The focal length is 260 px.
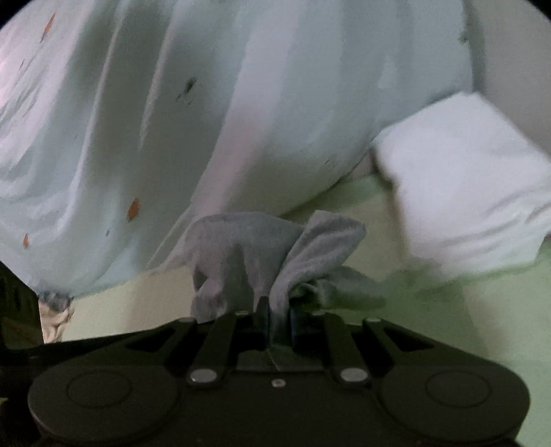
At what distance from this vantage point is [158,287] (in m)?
0.548

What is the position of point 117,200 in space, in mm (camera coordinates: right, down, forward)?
(-346, -80, 467)

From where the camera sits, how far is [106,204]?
468mm

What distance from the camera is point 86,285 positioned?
63.3cm

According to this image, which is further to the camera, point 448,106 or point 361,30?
point 448,106

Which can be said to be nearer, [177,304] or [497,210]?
[497,210]

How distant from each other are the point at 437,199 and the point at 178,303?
48.9 centimetres

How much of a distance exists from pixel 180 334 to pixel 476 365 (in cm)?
9.1

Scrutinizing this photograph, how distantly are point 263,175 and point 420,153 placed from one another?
0.847 feet

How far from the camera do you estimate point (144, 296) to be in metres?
0.549

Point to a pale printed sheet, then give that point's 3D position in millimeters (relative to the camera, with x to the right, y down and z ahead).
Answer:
(207, 103), at (-121, -223, 374)

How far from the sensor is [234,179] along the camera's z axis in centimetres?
43.6

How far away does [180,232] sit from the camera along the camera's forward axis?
0.524 metres

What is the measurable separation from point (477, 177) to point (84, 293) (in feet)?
3.436

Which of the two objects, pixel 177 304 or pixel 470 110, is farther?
pixel 177 304

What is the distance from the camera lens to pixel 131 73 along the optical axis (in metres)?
0.314

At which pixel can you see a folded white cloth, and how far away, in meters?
(464,178), 0.277 meters

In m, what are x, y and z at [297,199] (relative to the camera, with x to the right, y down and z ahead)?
(0.031, -0.072, 0.473)

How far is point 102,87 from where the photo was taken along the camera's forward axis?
1.026ft
